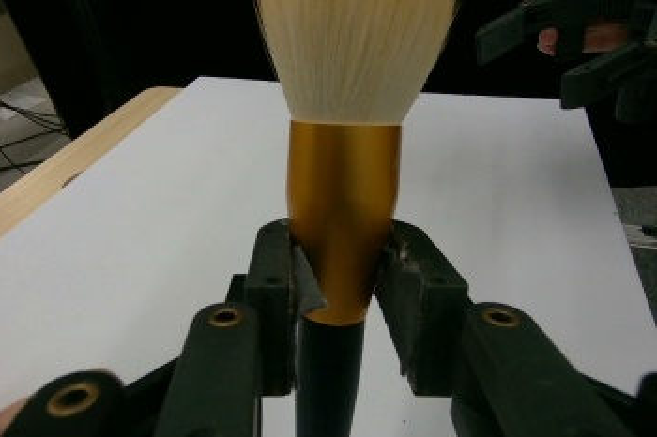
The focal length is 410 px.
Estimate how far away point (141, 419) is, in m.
0.065
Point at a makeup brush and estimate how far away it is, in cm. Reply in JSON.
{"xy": [355, 49], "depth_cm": 7.6}
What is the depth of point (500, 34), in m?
0.286
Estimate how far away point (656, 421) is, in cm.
5.4
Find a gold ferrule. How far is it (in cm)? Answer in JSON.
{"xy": [344, 156], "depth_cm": 8.4}
